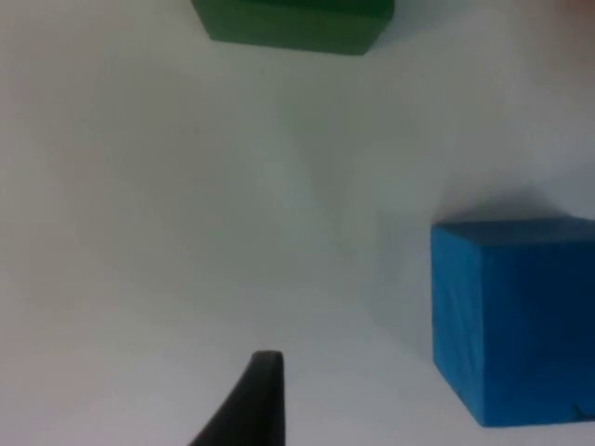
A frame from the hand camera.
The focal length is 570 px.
Question: Check whether the distance from the camera to the blue cube near (514, 317) is below 360 mm. Return a boolean.
Answer: True

Question: Please tell me the depth of the surface at (284, 128) as seen from the camera. (in millimetres) Leave out the unit.
Answer: 193

Question: camera to the surface at (511, 203) distance pls
(in millimetres) Leave out the unit.
Answer: 197

Question: How far into the scene is the surface at (130, 244), counting from the camera in millimetres? Leave out the unit.
Answer: 196

Question: Estimate how far the surface at (351, 21) lies from the surface at (41, 208) in the physical scene. (in millimetres) Leave out the unit.
Answer: 120

Question: How far off is the surface at (117, 14) from whoever took this picture in millimetres? Leave out the unit.
Answer: 188

